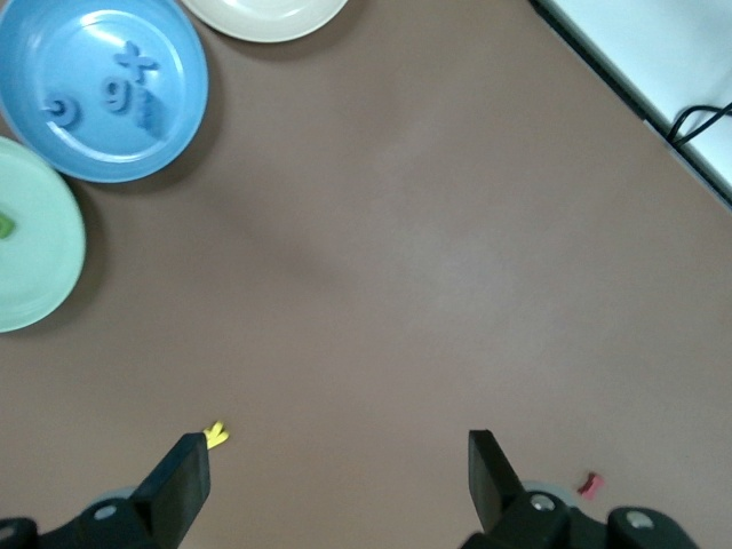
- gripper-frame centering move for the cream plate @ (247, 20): 11 cm to the left and 28 cm up
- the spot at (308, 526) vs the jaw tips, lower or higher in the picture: lower
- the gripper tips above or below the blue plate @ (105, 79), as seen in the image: below
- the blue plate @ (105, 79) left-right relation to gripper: left
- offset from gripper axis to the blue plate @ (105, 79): 25 cm to the left and 22 cm up
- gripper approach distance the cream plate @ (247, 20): 31 cm
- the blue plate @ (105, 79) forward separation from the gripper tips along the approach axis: 30 cm
